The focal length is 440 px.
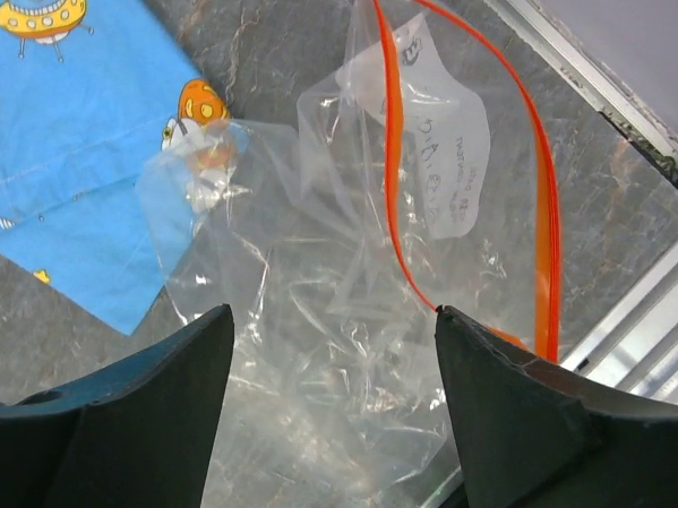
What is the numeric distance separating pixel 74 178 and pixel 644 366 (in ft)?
1.292

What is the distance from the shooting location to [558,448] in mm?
68

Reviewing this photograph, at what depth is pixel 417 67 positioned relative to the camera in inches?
8.54

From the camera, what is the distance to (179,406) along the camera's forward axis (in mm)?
99

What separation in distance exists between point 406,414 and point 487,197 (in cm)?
15.4

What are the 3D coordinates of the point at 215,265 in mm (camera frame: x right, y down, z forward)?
(-80, 7, 286)

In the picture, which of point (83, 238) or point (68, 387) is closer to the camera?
point (68, 387)

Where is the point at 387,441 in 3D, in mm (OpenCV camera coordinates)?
(33, 128, 298)

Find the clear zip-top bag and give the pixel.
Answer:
[339,294]

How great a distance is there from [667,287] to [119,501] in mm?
335

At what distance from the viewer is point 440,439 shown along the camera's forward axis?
299mm

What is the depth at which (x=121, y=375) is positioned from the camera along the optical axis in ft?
0.287

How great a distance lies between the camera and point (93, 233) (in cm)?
28.1

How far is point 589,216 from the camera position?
28.7cm

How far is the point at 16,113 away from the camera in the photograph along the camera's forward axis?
10.63 inches

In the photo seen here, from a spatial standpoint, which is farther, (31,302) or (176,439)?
(31,302)

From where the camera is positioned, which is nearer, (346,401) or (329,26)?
(329,26)

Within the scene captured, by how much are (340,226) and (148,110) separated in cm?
13.7

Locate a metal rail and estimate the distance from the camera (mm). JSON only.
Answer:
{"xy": [644, 317], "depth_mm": 292}
